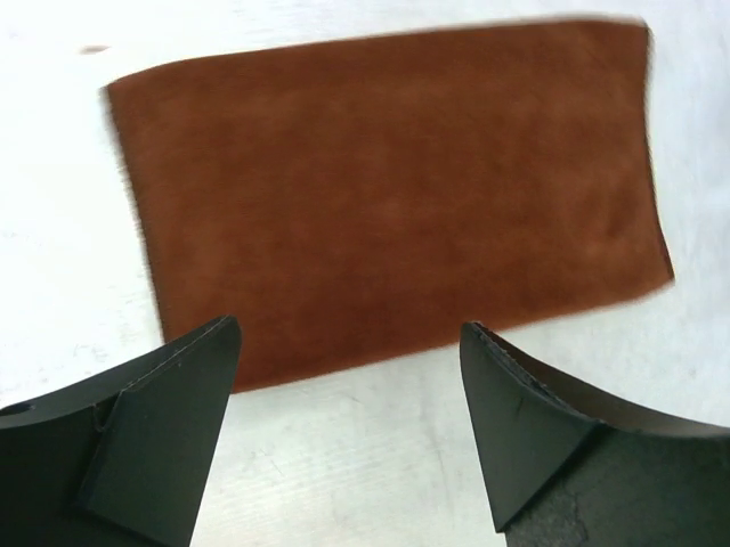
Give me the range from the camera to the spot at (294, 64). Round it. ~25 cm
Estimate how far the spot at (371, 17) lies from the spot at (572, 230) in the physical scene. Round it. ~17 cm
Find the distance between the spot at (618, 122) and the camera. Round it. ~27 cm
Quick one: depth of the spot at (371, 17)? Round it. ~25 cm
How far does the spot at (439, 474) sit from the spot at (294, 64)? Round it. ~26 cm
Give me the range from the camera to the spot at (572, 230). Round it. ~28 cm
